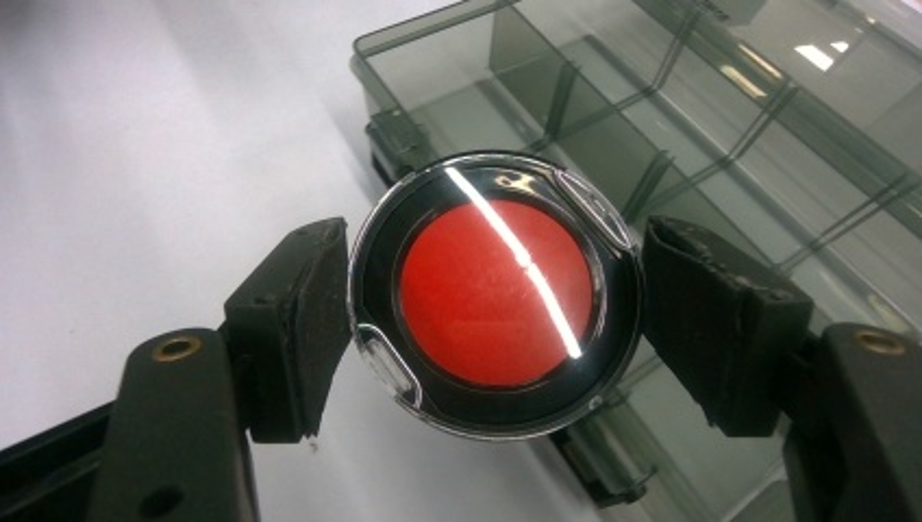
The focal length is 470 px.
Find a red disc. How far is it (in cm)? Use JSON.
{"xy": [494, 277], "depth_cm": 8.8}
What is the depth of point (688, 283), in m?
0.083
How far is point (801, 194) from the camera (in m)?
0.187
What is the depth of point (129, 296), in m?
0.166
